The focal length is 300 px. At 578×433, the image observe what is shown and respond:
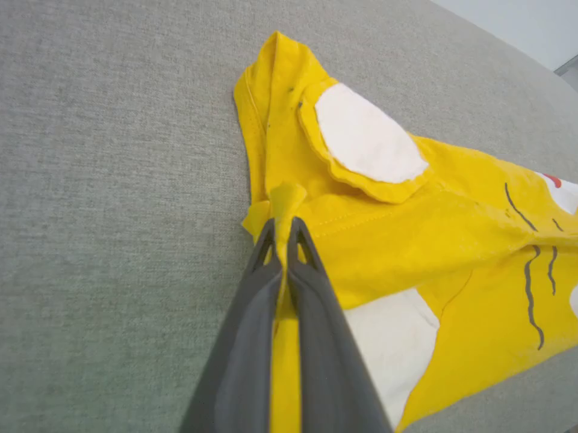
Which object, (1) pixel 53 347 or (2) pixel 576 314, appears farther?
(2) pixel 576 314

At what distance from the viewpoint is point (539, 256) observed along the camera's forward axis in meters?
0.225

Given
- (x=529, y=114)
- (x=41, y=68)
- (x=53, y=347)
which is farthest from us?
(x=529, y=114)

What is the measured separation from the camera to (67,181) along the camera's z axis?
0.111 metres

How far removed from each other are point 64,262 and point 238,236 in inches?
2.67

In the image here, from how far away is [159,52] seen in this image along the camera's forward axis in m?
0.145

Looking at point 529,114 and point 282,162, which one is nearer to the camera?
point 282,162

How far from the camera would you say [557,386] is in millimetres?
214

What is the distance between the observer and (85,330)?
10.2cm

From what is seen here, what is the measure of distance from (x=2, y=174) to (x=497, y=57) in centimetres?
47.7

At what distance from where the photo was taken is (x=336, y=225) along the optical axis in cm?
12.5

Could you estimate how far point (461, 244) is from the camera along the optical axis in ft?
0.487

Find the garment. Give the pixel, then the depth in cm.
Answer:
(403, 234), 13.5 cm

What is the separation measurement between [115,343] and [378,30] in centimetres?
28.4

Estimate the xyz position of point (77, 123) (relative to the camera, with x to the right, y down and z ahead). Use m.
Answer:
(-0.090, -0.040, 0.118)

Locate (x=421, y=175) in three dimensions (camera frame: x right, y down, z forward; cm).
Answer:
(7.2, -2.2, 16.2)

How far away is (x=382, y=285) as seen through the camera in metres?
0.128

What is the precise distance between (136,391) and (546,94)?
1.771 feet
